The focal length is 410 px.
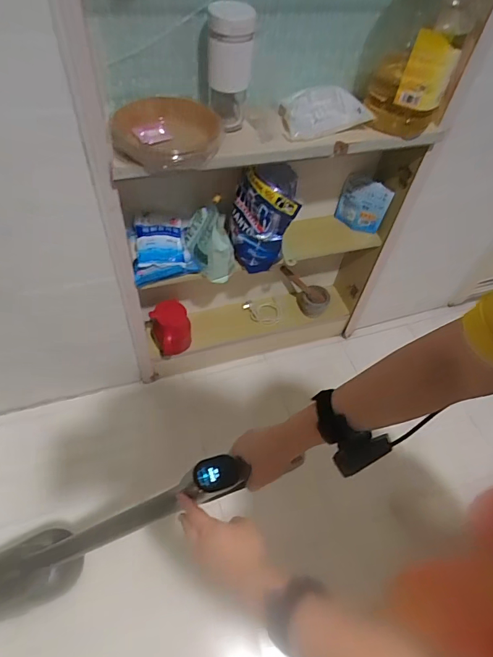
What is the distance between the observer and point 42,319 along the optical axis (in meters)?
1.06

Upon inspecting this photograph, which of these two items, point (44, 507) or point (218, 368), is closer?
point (44, 507)

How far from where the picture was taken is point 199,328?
4.449 feet

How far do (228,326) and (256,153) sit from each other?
2.246ft

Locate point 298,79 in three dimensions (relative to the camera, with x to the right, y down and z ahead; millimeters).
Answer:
(111, -527, 866)

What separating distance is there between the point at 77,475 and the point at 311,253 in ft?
3.07

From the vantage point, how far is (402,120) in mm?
836

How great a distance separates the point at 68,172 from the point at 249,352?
840mm

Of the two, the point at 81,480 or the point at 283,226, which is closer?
the point at 283,226

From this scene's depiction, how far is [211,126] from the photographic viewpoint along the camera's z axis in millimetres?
781

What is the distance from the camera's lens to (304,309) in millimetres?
1386

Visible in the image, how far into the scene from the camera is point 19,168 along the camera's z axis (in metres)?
0.74

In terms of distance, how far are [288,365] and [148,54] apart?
1.02 meters

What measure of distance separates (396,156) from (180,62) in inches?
21.60

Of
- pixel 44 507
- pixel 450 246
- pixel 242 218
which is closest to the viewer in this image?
pixel 242 218

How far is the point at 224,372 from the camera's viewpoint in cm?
143.0

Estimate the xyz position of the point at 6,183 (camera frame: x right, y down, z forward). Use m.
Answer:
(-0.443, -0.268, 0.754)

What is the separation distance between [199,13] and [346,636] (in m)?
0.91

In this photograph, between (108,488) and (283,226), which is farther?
(108,488)

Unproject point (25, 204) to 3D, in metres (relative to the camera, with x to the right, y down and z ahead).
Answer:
(-0.435, -0.243, 0.803)

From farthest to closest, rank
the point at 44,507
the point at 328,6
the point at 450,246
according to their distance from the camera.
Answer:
the point at 450,246, the point at 44,507, the point at 328,6

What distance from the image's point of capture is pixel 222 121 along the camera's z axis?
811mm

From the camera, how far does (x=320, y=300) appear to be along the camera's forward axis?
1.40 meters
